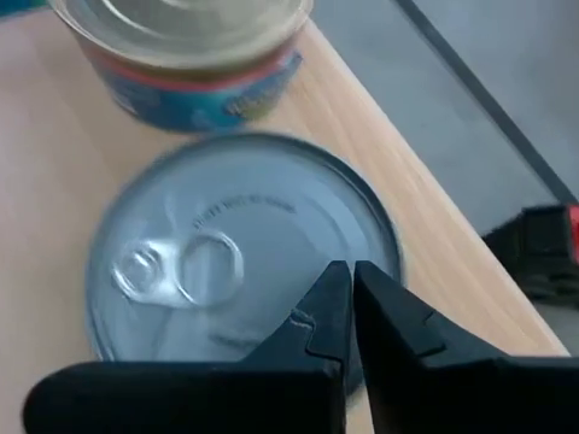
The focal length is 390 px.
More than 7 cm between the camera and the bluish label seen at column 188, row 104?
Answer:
yes
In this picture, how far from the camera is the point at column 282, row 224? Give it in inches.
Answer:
5.2 in
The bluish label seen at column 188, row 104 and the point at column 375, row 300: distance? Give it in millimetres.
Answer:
93 mm
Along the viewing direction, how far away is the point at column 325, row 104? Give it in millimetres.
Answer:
168 mm
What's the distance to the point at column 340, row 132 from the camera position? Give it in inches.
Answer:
6.5 in
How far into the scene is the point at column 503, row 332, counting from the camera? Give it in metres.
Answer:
0.140 m
